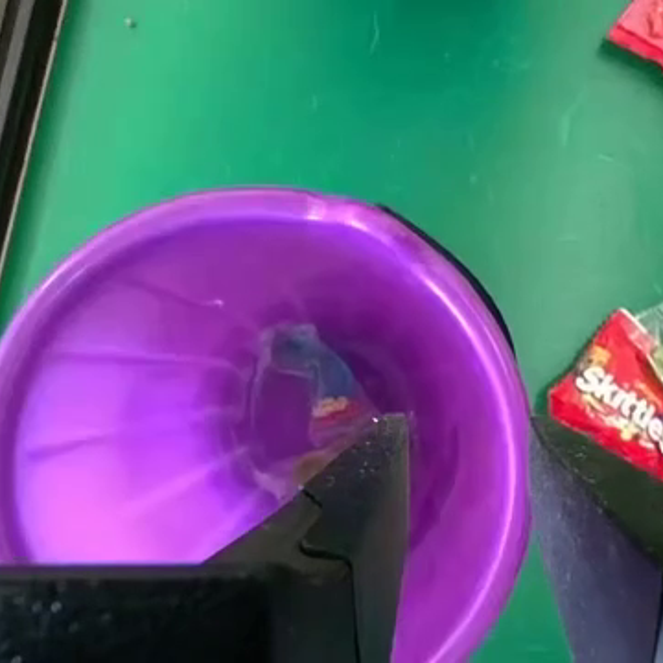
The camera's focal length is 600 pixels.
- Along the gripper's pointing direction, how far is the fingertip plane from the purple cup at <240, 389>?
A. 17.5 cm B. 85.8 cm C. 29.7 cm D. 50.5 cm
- A
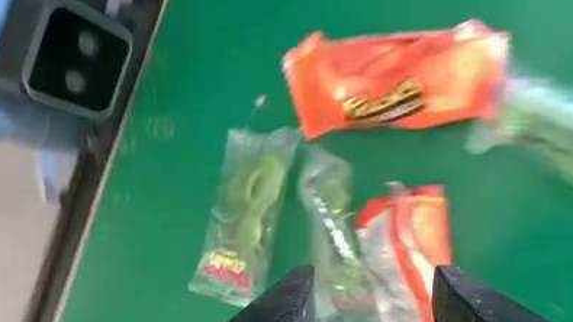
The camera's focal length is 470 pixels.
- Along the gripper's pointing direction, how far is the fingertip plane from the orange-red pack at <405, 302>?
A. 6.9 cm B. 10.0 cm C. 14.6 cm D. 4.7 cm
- D
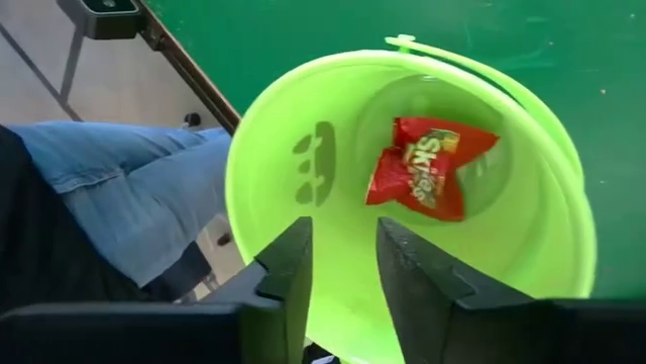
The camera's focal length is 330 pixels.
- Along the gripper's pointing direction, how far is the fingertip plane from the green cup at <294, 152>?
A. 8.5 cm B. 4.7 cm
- A
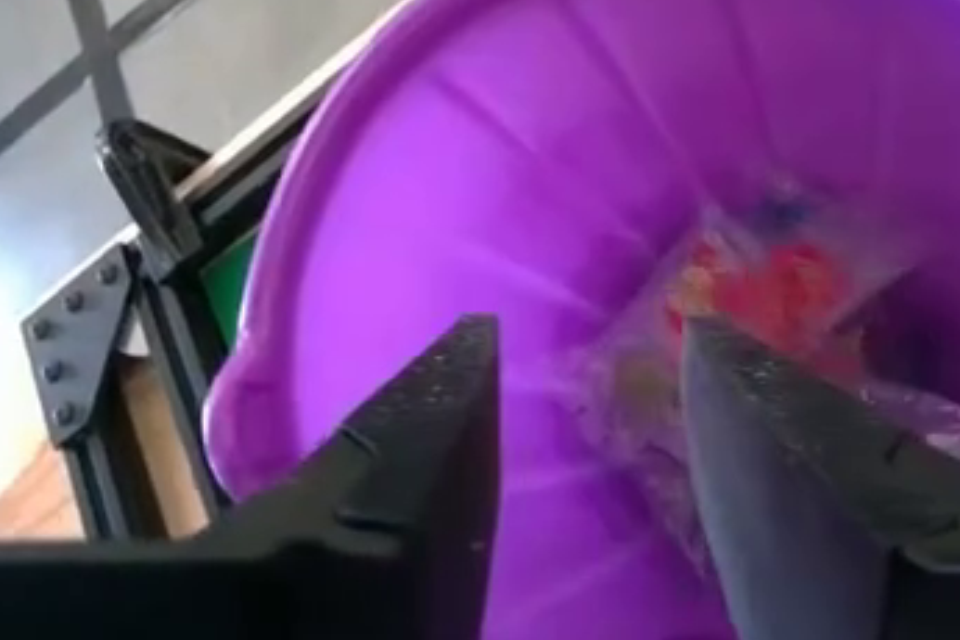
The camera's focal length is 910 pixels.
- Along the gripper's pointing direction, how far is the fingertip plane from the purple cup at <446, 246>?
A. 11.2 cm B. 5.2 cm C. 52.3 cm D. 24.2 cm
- A
